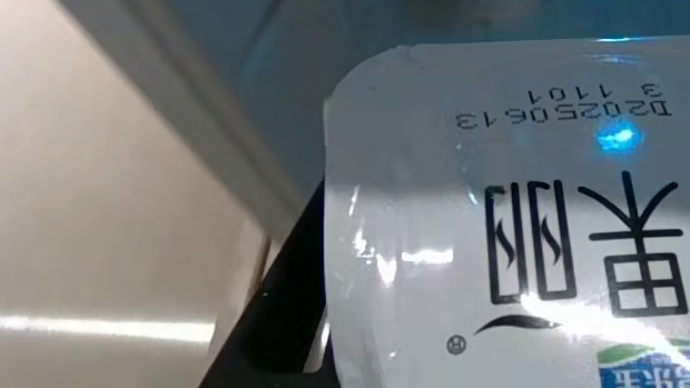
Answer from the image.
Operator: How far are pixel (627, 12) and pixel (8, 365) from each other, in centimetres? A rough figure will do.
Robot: ~36 centimetres
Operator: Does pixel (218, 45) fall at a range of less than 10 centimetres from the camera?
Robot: No
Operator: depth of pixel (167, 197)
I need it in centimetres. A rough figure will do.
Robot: ~42 centimetres
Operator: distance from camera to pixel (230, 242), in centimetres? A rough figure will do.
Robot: ~40 centimetres
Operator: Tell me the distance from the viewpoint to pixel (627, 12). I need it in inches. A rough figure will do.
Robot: ~13 inches
